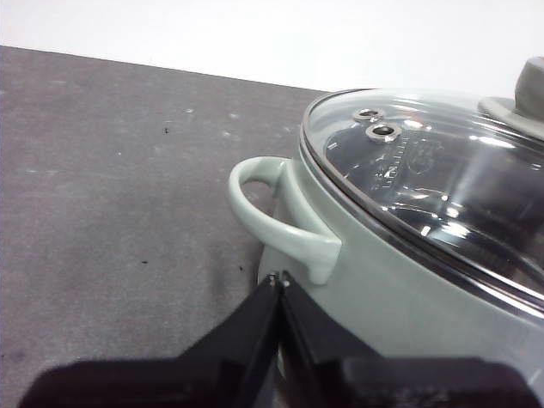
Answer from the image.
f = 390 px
Please compute the straight-line distance between the spot at (x=215, y=258) and the spot at (x=28, y=191).
Options: 0.53 m | 0.93 m | 0.17 m | 0.31 m
0.17 m

If I'm looking through this camera, how far away is the spot at (x=127, y=23)?
Options: 3.17 m | 0.68 m | 1.47 m
0.68 m

what's the real distance the spot at (x=127, y=23) to the spot at (x=287, y=210)
Options: 0.38 m | 0.23 m | 0.62 m | 0.14 m
0.62 m

Looking at this photo, what's the depth of the spot at (x=28, y=191)?
Options: 0.90 m | 0.55 m | 0.34 m
0.34 m

depth from camera for the spot at (x=215, y=258)
Options: 0.57 m | 0.31 m
0.31 m

Need the closer of the spot at (x=517, y=38) and the spot at (x=287, y=210) to the camera.
Options: the spot at (x=517, y=38) | the spot at (x=287, y=210)
the spot at (x=287, y=210)

Give the 3D distance separating the spot at (x=517, y=38) and the spot at (x=276, y=337).
Options: 0.46 m | 1.96 m | 0.95 m | 4.05 m
0.95 m

Compare the depth of the spot at (x=276, y=337) and the spot at (x=466, y=238). Which is farther?
Options: the spot at (x=276, y=337) | the spot at (x=466, y=238)
the spot at (x=466, y=238)

